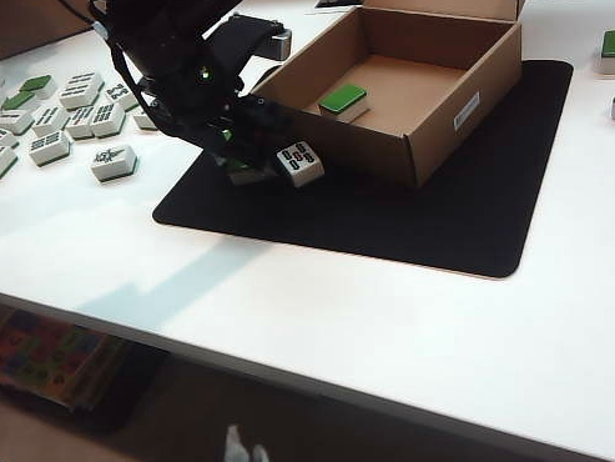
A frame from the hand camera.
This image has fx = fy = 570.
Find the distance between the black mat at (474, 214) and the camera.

That's 18.5 inches.

